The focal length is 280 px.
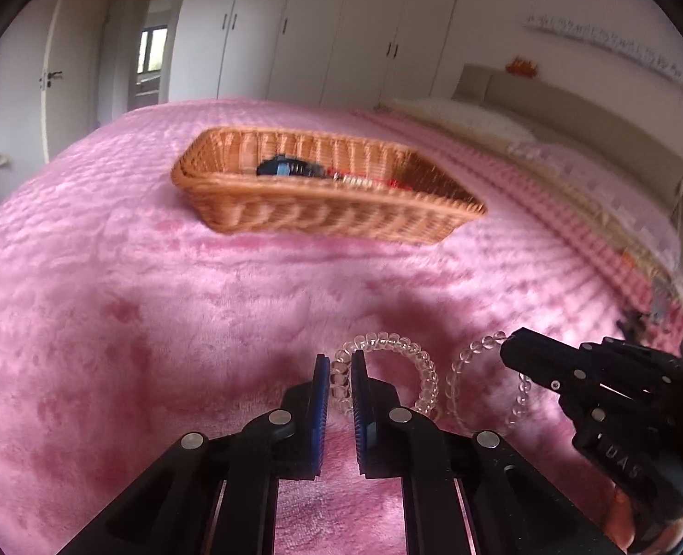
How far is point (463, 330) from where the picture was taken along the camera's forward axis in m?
0.195

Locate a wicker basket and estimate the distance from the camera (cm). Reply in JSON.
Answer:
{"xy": [323, 217], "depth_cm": 23.5}

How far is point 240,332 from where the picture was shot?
0.497ft

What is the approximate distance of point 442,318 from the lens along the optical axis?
0.200m

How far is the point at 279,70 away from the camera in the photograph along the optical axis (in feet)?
5.183

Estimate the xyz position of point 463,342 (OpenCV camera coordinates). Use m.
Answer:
(0.087, 0.045, 0.185)

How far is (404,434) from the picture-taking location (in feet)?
0.227

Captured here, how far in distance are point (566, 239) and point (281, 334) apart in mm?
673

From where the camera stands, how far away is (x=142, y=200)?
0.240 metres

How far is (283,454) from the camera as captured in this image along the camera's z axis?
0.068 meters

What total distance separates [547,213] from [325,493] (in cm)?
79.6

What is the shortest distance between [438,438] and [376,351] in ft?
0.322

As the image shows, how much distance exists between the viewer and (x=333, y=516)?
0.279 ft

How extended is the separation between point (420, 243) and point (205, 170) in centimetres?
23.0

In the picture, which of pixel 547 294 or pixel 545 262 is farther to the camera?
pixel 545 262

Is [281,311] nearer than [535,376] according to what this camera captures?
No

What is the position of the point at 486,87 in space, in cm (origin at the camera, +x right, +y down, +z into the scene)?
(92.7, -124.2, 134.8)

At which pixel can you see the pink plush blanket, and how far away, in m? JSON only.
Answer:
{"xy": [157, 309], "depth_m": 0.147}

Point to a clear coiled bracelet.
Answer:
[390,369]

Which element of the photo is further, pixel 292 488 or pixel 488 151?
pixel 488 151
